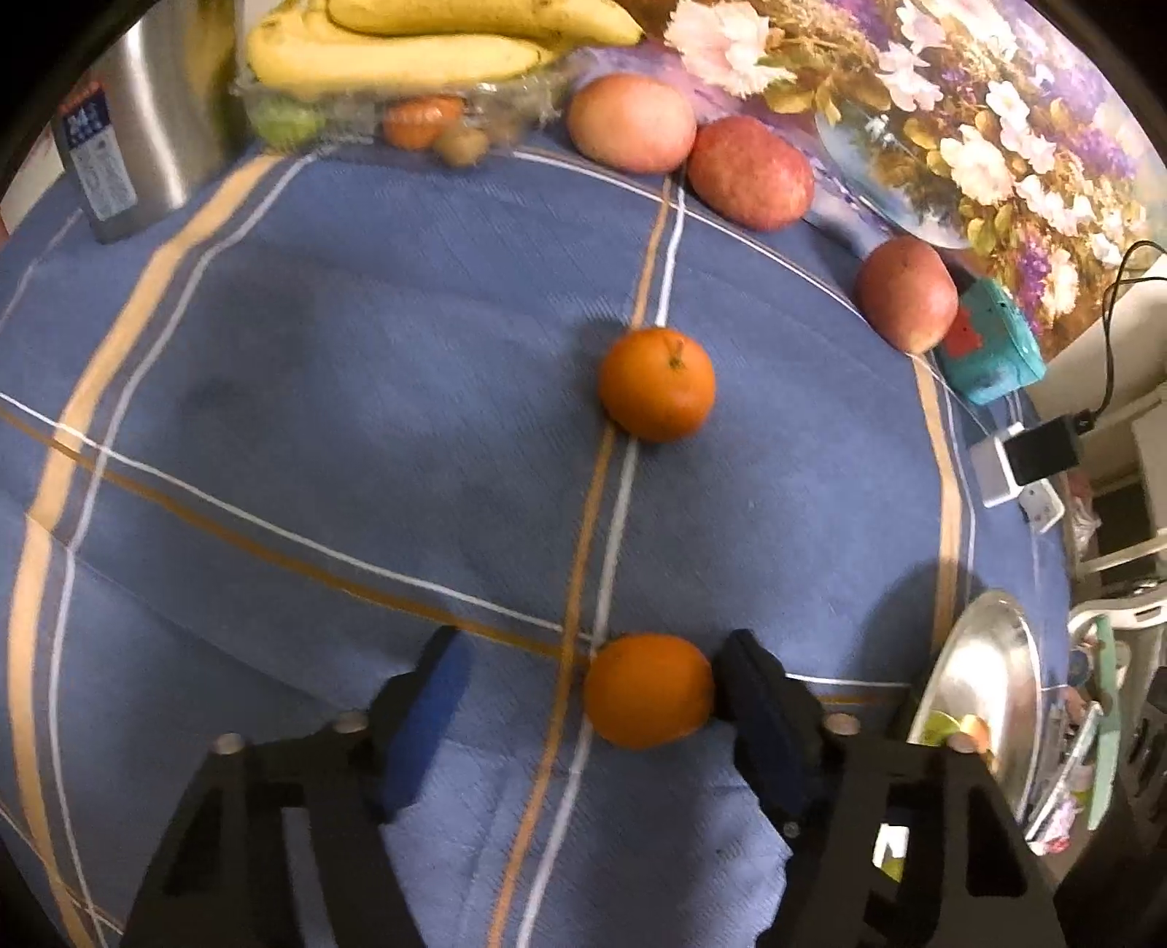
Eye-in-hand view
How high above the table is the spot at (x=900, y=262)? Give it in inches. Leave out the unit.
1.8

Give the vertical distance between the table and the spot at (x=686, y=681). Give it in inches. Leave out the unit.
1.1

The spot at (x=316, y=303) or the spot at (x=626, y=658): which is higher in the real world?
spot at (x=626, y=658)

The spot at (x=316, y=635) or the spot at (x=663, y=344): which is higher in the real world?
spot at (x=663, y=344)

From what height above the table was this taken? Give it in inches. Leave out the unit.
5.2

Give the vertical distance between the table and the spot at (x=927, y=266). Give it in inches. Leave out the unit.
2.2

